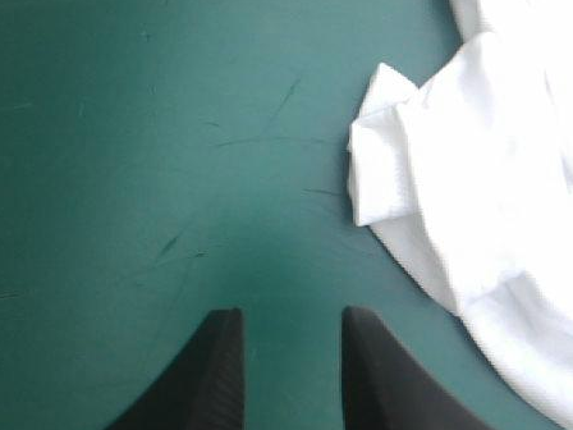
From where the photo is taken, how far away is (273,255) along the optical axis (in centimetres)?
27.0

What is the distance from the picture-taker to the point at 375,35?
0.270 metres

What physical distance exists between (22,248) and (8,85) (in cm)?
6.9

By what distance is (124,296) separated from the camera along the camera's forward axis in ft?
0.877

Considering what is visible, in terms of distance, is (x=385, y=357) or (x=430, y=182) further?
(x=430, y=182)

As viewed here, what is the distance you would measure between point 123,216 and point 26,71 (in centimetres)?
7.3

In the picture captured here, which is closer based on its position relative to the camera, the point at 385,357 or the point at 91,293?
the point at 385,357

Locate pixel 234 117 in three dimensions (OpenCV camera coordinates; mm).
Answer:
(-22, -42, 268)

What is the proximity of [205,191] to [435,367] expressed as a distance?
12.3 cm

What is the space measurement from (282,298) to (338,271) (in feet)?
0.087

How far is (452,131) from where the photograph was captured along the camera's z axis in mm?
262

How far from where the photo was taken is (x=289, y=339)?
0.888 feet

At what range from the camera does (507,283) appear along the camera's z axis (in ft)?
0.876

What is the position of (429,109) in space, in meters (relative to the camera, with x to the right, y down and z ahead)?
(0.059, -0.043, 0.259)

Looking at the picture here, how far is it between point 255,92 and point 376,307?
0.105 metres

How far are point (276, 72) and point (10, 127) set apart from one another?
0.114 meters

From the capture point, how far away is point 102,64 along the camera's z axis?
0.265 m

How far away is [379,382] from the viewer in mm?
91

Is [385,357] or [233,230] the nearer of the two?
[385,357]

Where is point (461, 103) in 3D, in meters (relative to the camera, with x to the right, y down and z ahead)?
(0.073, -0.047, 0.264)

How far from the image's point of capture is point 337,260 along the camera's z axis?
10.65 inches
